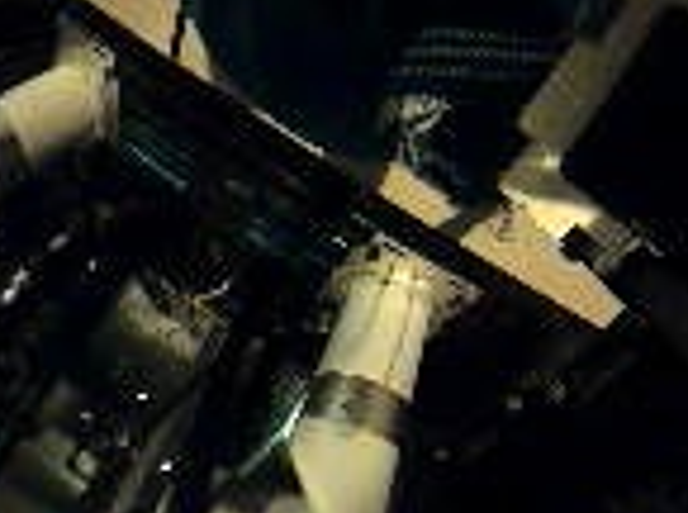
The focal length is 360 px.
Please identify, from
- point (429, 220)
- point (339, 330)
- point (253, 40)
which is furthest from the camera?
point (339, 330)

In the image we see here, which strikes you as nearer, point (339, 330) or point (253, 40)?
point (253, 40)

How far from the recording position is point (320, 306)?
464 millimetres

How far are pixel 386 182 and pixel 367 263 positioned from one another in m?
0.137

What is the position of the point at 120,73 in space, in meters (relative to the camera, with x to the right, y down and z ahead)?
(-0.270, -0.193, 0.357)

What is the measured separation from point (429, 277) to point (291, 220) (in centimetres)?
16.5

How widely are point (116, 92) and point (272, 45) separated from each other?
0.285 m

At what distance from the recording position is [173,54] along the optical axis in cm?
24.8

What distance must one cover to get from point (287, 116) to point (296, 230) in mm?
206

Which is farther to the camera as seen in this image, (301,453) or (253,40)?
(301,453)

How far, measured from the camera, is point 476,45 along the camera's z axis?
0.106 meters

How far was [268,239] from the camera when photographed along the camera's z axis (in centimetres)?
45.4

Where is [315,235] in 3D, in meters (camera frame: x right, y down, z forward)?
(-0.032, -0.023, 0.413)

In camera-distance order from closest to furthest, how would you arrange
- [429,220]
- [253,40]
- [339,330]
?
[253,40]
[429,220]
[339,330]

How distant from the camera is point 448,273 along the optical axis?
0.368 metres

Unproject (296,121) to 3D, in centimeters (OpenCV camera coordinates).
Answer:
(-3.3, -8.5, 22.4)

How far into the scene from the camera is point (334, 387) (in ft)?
1.061

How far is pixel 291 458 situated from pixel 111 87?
16.55 inches

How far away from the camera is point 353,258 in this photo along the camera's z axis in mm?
396

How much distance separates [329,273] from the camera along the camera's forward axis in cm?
44.4

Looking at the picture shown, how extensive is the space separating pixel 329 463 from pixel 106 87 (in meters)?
0.441

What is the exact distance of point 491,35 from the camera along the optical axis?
0.335 ft
